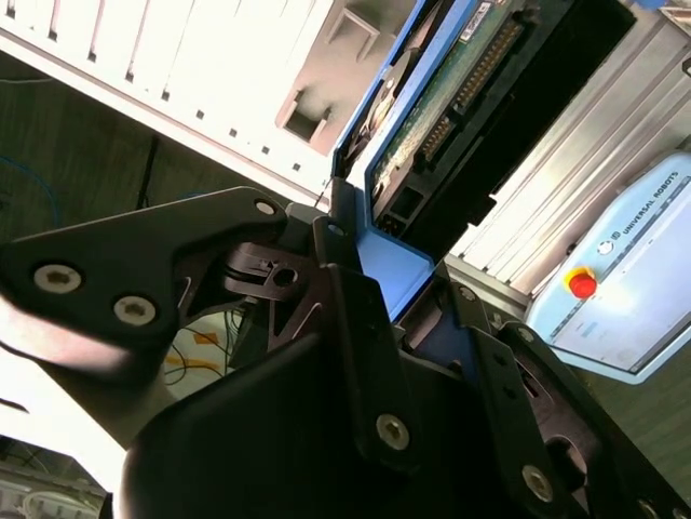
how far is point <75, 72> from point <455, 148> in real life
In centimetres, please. 49.3 cm
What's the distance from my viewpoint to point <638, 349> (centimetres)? 58.3 cm
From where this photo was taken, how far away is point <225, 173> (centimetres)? 136.7 cm
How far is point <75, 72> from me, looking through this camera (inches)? 17.8 in
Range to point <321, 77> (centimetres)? 43.6 cm
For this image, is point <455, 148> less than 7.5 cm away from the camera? No
